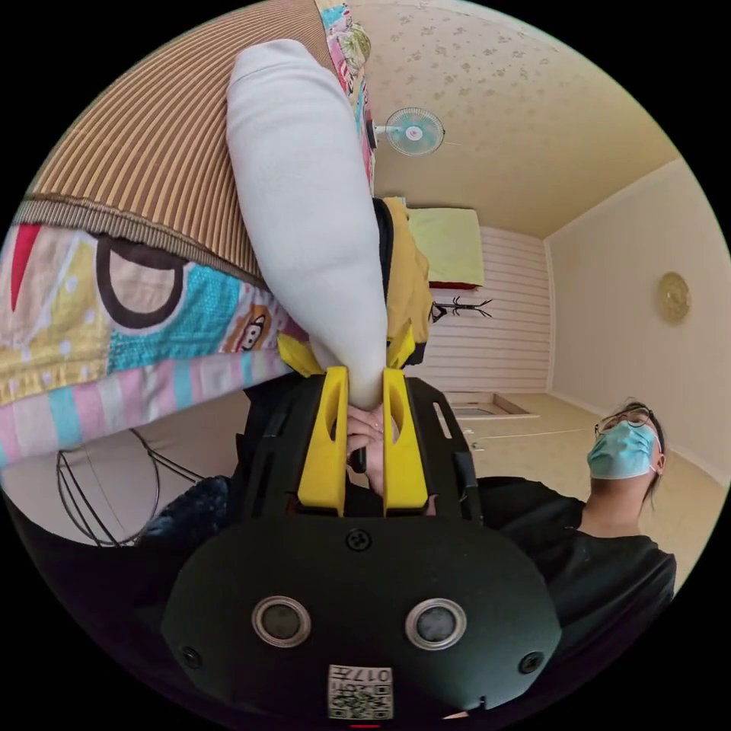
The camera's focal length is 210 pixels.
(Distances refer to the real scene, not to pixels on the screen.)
Input: Quick check: how far is the spot at <446, 303> from the spot at <430, 254>?
Output: The estimated distance from the spot at <430, 254> to the spot at <446, 303> is 2.6 ft.
Input: Estimate how far from the lens the spot at <489, 386> is.
Output: In this image, the depth of the spot at <489, 386> is roughly 10.9 ft.
Input: what is distance of the spot at <396, 188> to the camera
Output: The spot at <396, 188> lies at roughly 7.2 ft from the camera.
Input: How much distance separates the camera from the spot at <474, 301>?
Output: The z-distance from the camera to the spot at <474, 301> is 9.9 ft.
Input: Under 20 ft from the camera, the spot at <446, 303>? True or false?
Output: True.
Input: Distance from the spot at <474, 301> to the spot at <489, 386>?
Output: The actual distance between the spot at <489, 386> and the spot at <474, 301> is close to 4.7 ft.
Input: Estimate how far the spot at <442, 186> lies from the spot at <396, 188> in the physical scene.
Output: Going straight from the spot at <396, 188> to the spot at <442, 186> covers 2.0 ft.
